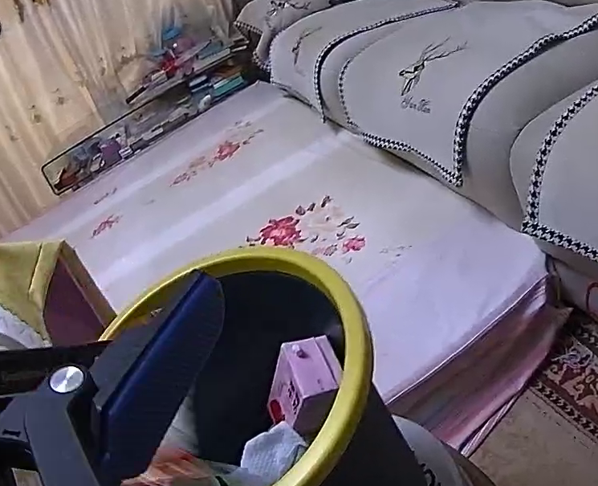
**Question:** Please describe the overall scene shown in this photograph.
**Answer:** The photograph shows an indoor living space viewed from above a dark bin with a yellow rim, which holds a small pink box and some crumpled white material. Behind it lies a low, flat surface draped in a pale cloth with red and pink flowers, beside a sofa with light covers edged in a black-and-white pattern. A low shelf filled with assorted items stands near a curtain in the background.

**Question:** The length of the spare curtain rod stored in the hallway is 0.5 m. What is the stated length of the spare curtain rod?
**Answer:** 0.5 m

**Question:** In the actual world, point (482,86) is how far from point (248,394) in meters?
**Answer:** 0.697 metres

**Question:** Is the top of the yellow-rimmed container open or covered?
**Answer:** Open

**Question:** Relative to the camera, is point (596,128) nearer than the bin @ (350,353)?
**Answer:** no

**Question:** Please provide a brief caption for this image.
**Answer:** Yellow-rimmed bin beside a floral-covered surface

